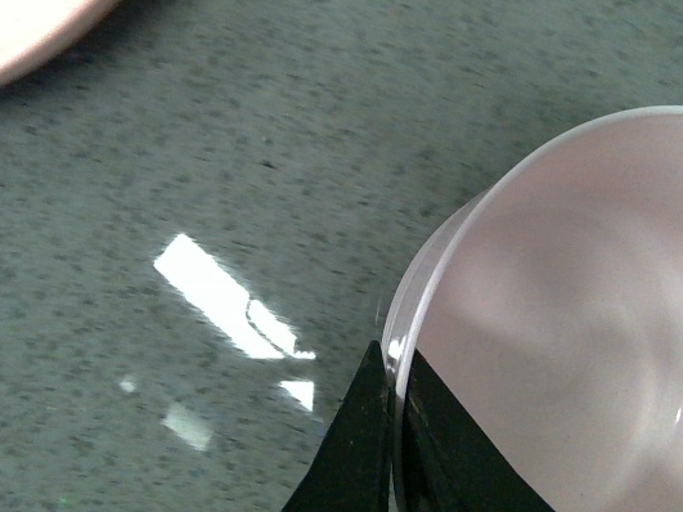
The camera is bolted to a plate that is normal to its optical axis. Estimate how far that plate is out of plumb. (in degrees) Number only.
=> 87
